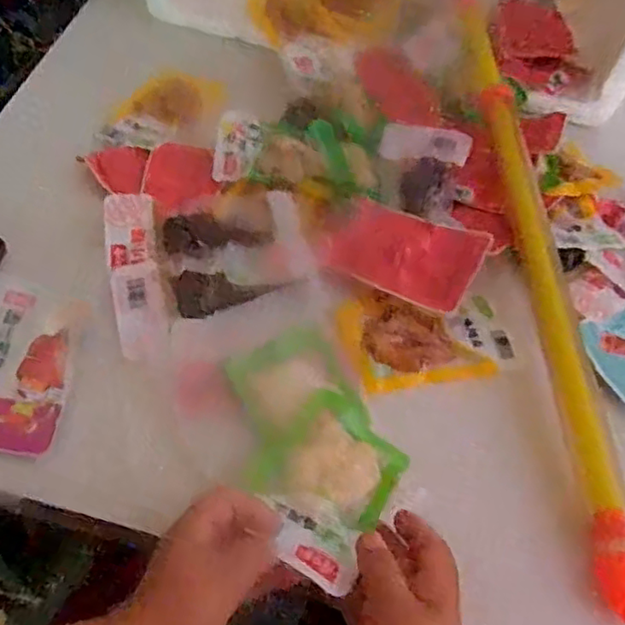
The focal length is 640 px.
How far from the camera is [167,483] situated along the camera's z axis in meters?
0.427

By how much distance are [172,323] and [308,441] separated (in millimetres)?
146

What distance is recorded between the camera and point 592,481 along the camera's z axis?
465 millimetres

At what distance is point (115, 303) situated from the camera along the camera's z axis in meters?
0.497

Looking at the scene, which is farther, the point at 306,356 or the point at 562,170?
the point at 562,170

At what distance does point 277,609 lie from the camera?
355 millimetres

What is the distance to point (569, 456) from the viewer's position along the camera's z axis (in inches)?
18.76

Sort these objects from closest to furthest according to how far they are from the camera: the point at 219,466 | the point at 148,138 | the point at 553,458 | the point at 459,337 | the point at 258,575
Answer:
the point at 258,575
the point at 219,466
the point at 553,458
the point at 459,337
the point at 148,138

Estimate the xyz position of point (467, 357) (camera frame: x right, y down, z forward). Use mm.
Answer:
(118, 38, 532)

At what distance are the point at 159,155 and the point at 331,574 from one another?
409 mm

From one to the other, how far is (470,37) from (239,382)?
19.12 inches

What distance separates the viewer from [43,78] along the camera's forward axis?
2.162ft

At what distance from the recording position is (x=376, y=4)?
730 mm

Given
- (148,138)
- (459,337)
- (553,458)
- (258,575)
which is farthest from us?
(148,138)

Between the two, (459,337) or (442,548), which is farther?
(459,337)

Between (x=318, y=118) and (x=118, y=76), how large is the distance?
26.1 centimetres

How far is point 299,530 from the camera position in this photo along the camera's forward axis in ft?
1.227

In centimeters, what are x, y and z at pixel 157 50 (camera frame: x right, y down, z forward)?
(-19.1, -31.0, 75.2)

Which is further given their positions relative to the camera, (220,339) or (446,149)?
(446,149)

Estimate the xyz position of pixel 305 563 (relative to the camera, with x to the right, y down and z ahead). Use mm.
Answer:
(-7, 145, 364)

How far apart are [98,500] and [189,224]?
244mm

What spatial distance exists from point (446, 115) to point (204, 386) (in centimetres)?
37.8

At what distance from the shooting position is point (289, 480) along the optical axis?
415 millimetres
